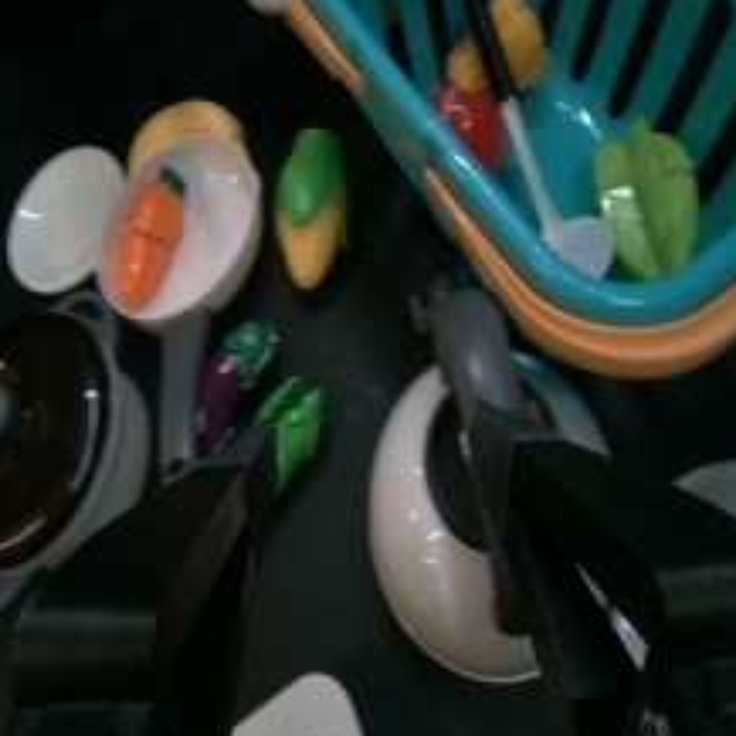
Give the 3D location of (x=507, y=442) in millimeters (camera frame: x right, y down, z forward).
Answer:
(31, 13, 122)

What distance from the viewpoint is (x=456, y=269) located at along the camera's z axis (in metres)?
0.294

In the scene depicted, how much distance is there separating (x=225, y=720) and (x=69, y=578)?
4.1 centimetres

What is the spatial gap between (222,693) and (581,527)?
7.1 centimetres

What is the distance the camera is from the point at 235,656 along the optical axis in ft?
0.352

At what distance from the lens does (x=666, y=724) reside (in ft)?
0.239

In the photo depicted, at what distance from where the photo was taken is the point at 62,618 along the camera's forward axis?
7.0cm

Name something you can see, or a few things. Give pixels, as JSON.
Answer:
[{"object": "kettle", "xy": [456, 524]}, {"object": "teal basket", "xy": [557, 127]}]

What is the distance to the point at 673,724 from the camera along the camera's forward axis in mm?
71

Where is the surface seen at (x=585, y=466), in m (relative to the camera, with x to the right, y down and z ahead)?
(0.042, 0.014, 0.104)

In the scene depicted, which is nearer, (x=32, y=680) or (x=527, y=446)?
(x=32, y=680)

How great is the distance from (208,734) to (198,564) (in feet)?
0.100

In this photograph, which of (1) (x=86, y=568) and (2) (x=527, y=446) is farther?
(2) (x=527, y=446)

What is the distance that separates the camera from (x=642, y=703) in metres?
0.078

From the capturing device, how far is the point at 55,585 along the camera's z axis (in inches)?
2.92

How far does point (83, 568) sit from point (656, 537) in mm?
86

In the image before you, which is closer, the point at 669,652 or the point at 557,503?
the point at 669,652

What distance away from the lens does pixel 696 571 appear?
7.4 cm
